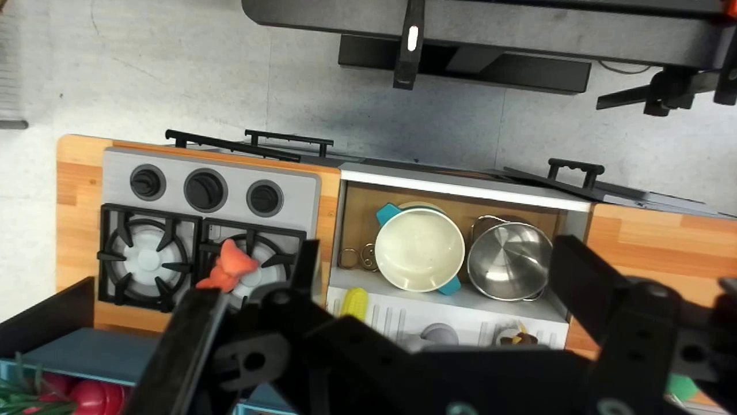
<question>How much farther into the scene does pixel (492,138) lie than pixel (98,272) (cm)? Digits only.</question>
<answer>54.2</answer>
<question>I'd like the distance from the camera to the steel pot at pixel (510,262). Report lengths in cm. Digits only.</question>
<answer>63.1</answer>
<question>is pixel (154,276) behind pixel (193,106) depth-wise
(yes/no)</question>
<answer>no</answer>
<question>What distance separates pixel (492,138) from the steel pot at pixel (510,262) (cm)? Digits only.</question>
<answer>59.3</answer>
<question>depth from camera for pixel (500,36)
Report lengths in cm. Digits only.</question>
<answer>38.8</answer>
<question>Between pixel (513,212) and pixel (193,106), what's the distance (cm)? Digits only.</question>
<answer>92.2</answer>
